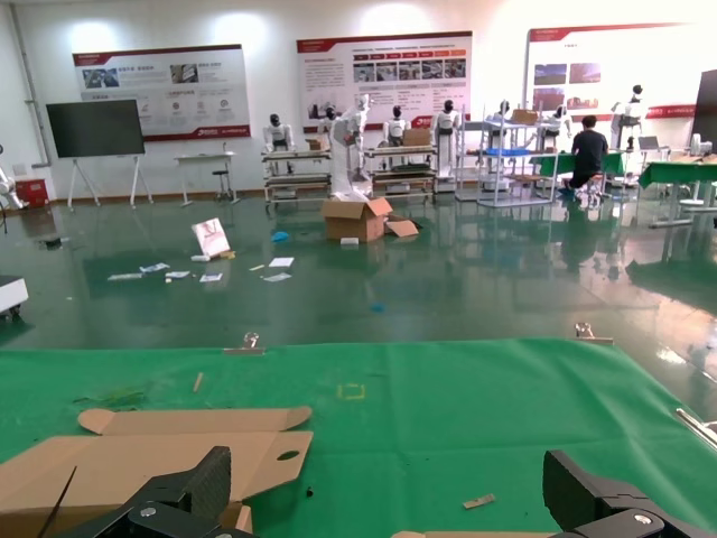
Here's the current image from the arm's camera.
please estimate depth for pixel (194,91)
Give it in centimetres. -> 689.1 cm.
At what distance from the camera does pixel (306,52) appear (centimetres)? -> 687.6 cm.
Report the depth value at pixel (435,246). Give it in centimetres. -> 463.2 cm.
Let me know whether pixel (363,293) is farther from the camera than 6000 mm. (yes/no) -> No.
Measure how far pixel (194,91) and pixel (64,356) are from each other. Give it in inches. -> 281.0 in.
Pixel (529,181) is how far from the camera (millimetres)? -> 6586 mm.
